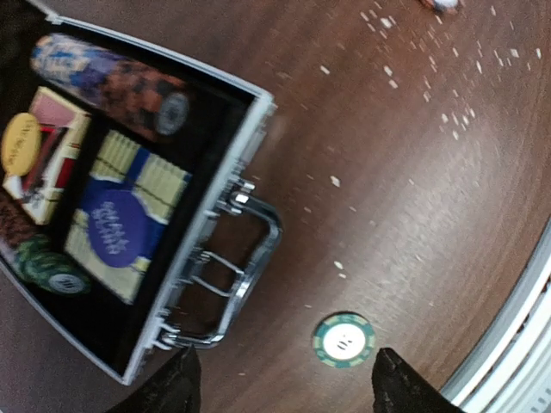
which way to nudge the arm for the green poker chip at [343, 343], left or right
Right.
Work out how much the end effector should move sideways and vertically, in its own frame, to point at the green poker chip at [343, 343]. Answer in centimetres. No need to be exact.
Right 4cm, down 6cm.
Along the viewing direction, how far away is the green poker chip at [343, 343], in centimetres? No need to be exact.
~17cm.
